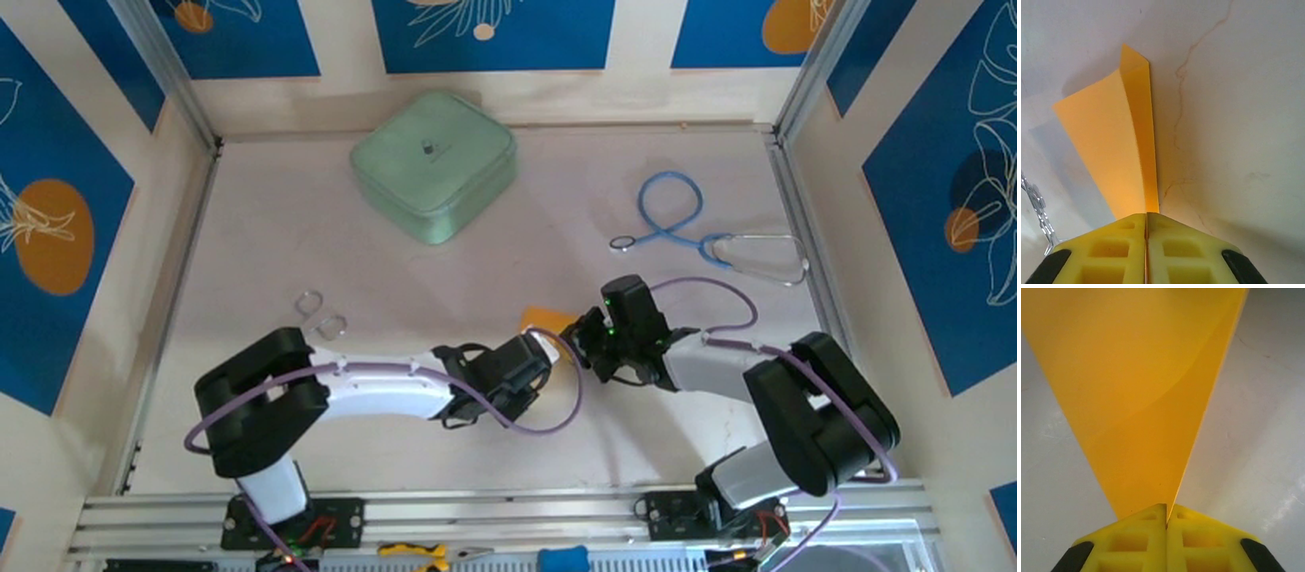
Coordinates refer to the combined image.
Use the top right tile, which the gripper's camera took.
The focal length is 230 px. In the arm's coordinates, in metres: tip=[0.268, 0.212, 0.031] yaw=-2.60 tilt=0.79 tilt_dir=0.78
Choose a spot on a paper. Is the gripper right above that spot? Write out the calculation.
Paper: pixel (1112, 143)
Where the gripper would land: (1178, 197)
Error right in the image ~ -0.044 m
Error up in the image ~ 0.009 m
Image right, in the arm's axes = (cos(yaw), sin(yaw)) = (cos(-2.60), sin(-2.60)) = (-0.857, -0.516)
Image up, in the arm's axes = (-sin(yaw), cos(yaw)) = (0.516, -0.857)
Move = error right * image right + error up * image up = -0.044 * (-0.857, -0.516) + 0.009 * (0.516, -0.857) = (0.042, 0.015) m
Target = tip + move = (0.268, 0.212) + (0.042, 0.015) = (0.310, 0.227) m
Distance to move = sqrt(0.042**2 + 0.015**2) = 0.045 m
Lined up (within 0.02 m)? 0.045 >= 0.02, so no
